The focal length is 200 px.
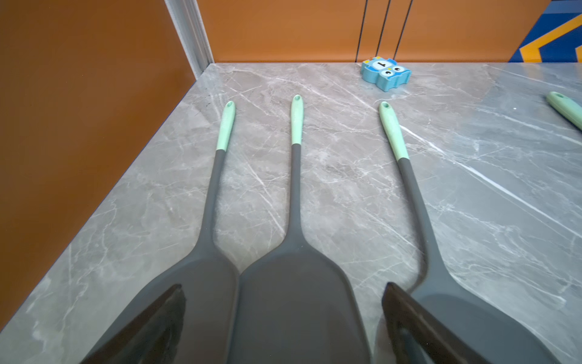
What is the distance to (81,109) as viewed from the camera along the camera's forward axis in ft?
0.83

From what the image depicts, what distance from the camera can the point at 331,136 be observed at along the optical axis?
27.3 cm

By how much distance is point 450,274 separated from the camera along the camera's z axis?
0.17 metres

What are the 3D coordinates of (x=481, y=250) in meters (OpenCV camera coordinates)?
(0.169, 0.058, 0.175)

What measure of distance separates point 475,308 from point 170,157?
33.6cm

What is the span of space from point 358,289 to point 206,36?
20.15 inches

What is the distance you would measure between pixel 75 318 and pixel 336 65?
0.47 meters

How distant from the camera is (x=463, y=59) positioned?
1.286ft

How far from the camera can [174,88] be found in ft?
1.32

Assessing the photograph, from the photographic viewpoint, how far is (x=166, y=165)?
10.41 inches

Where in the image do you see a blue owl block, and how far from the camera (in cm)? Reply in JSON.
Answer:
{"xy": [385, 73], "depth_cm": 32.3}

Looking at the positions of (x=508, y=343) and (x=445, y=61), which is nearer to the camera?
(x=508, y=343)

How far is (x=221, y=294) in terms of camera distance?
0.500 ft

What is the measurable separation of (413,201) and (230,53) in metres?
0.46

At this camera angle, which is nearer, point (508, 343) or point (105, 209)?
point (508, 343)

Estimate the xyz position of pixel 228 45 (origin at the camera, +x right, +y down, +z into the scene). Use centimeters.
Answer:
(-12.3, -27.2, 44.4)

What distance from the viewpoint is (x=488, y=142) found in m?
0.24

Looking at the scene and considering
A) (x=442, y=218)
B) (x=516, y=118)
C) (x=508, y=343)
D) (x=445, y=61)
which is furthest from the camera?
(x=445, y=61)
